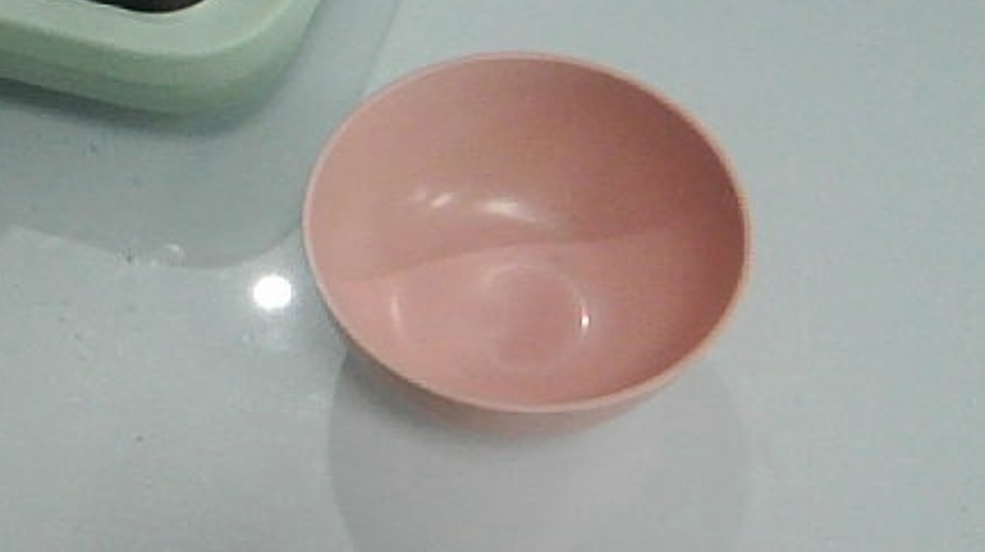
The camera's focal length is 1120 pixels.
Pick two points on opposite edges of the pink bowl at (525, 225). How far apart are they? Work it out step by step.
Physical size ≈ 13.0 cm
Edge pixels: (305, 232), (745, 232)
Size in pixels = 745 − 305 = 440 px
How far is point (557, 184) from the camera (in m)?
0.384
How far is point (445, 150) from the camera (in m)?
0.377
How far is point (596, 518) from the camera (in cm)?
35.7
